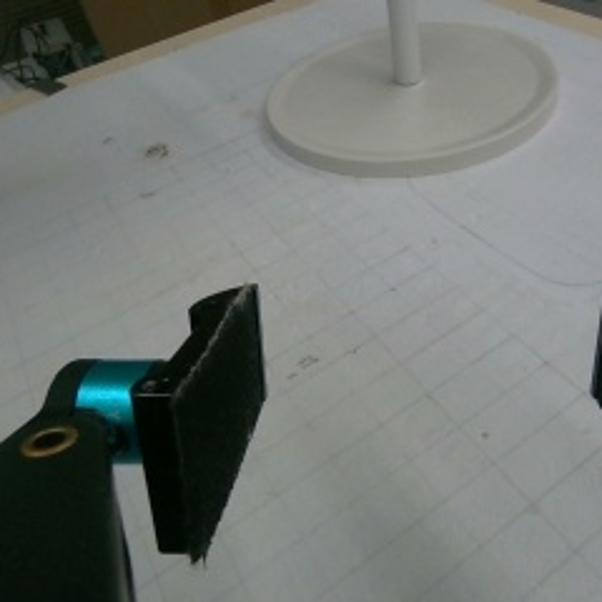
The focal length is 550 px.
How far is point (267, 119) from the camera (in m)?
0.404
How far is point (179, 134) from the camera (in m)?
0.407
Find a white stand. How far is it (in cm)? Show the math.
Location: (390, 109)
Opposite edges: (274, 89), (553, 89)
Span in pixels = 553 - 274 = 279 px
True span ≈ 20.1 cm
Distance from the camera = focal length × true span / span in pixels = 550 × 20.1 / 279 = 39.6 cm
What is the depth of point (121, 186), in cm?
36.5
